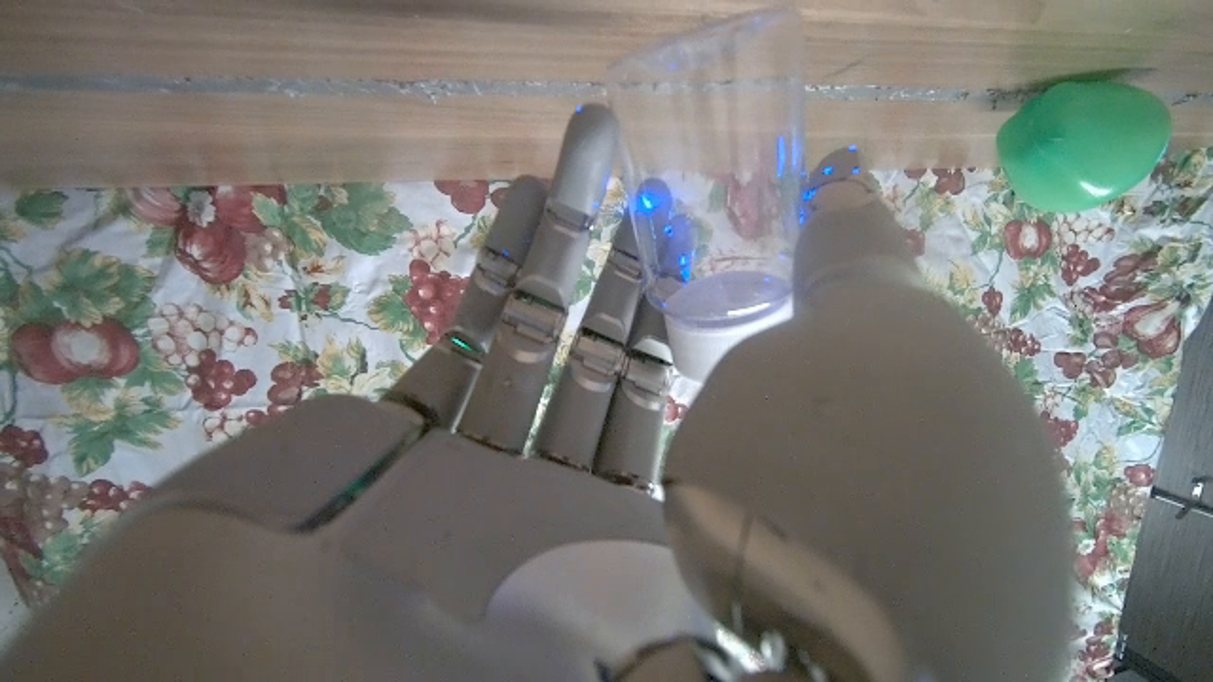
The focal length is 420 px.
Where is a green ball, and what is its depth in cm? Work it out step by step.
Position in the image: (1085, 139)
Edges: (1062, 84), (1111, 199)
Apparent span = sqrt((1111 - 1062)^2 + (199 - 84)^2) = 125 px
True span: about 7.2 cm
Distance = focal length * true span / apparent span = 420 * 7.2 / 125 = 24.2 cm
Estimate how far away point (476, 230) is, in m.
0.46
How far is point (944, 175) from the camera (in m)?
0.58
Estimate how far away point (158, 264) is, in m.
0.42
